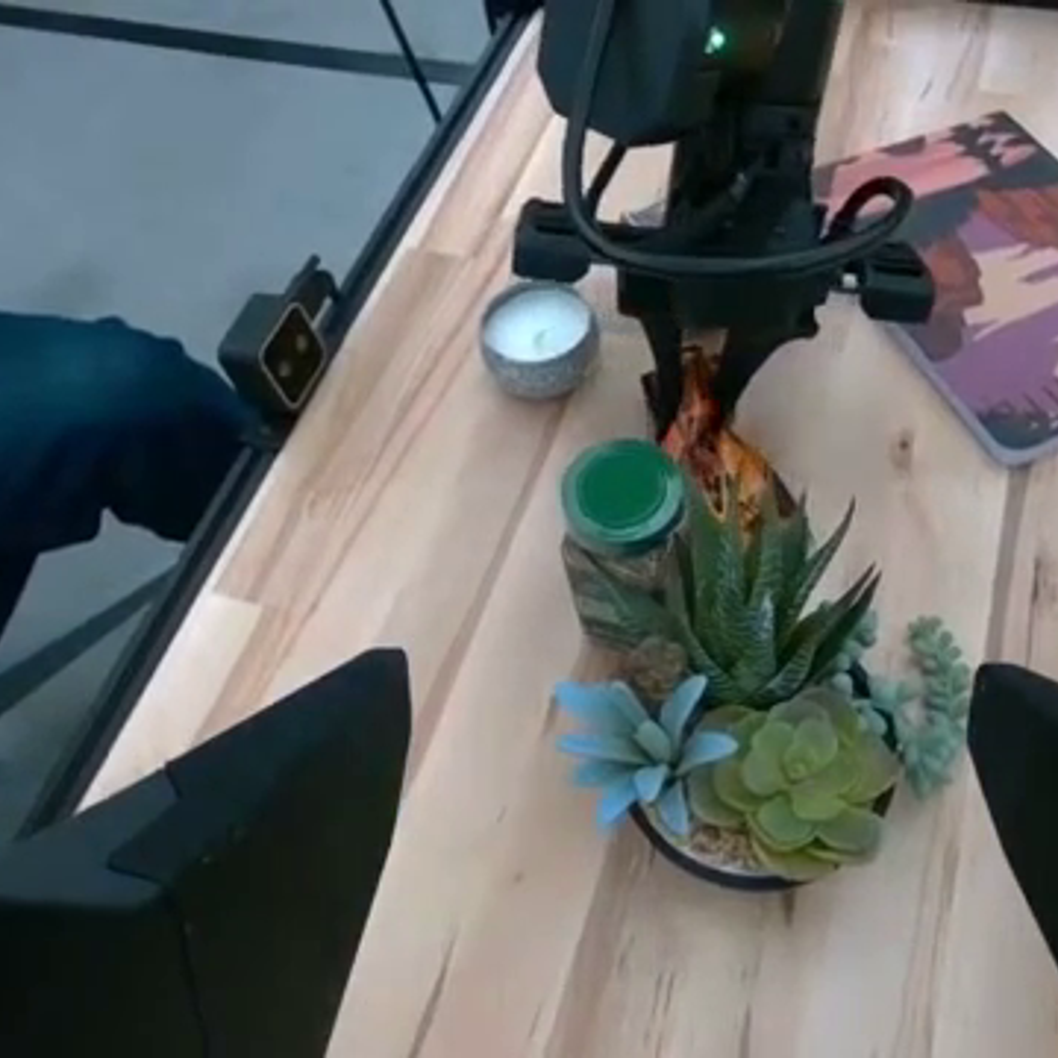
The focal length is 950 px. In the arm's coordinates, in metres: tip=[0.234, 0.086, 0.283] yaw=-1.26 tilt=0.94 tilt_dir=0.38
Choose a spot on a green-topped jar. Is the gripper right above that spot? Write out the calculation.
Green-topped jar: at (624, 489)
Where the gripper would land: (716, 1013)
Offset right in the picture ≈ -0.023 m
Offset up in the picture ≈ 0.158 m
Picture right, in the arm's axes = (cos(yaw), sin(yaw)) = (cos(-1.26), sin(-1.26)) = (0.306, -0.952)
Picture up, in the arm's axes = (-sin(yaw), cos(yaw)) = (0.952, 0.306)
Move = offset right · picture right + offset up · picture up = -0.023 · (0.306, -0.952) + 0.158 · (0.952, 0.306) = (0.143, 0.070) m
Goal = tip + move = (0.234, 0.086) + (0.143, 0.070) = (0.377, 0.156) m
Distance to move = √(0.143² + 0.070²) = 0.159 m
Lined up (within 0.02 m)? 0.159 ≥ 0.02, so no
